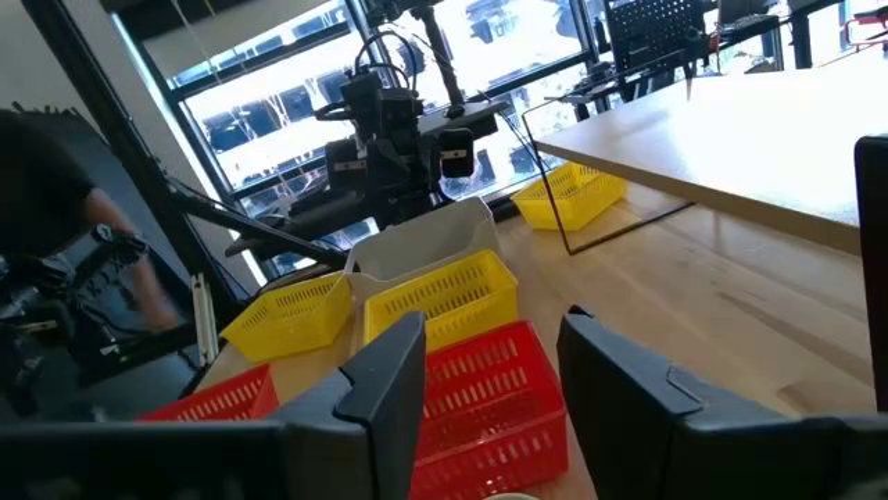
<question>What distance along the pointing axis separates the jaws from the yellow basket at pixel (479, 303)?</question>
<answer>281mm.</answer>
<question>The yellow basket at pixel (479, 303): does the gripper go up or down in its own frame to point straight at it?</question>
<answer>Down.</answer>
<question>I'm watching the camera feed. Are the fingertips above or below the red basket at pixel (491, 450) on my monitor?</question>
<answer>Above.</answer>
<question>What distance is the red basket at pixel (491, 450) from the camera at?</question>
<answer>269mm.</answer>
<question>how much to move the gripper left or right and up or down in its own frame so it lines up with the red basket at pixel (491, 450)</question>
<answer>Right: 13mm and down: 150mm.</answer>
